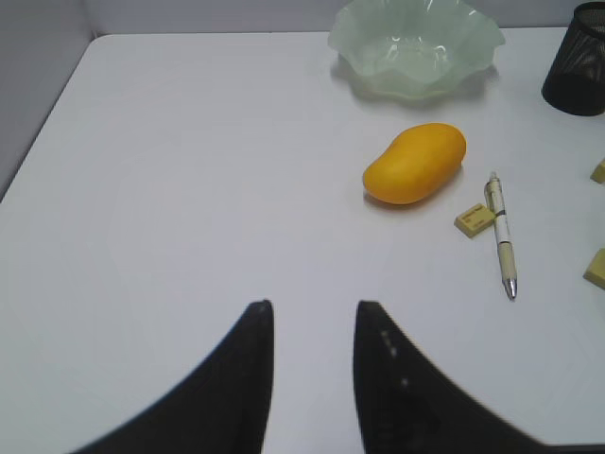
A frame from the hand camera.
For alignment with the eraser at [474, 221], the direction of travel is right.
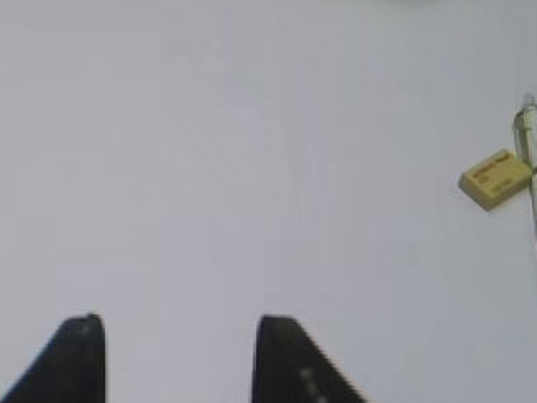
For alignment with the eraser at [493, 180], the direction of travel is right.
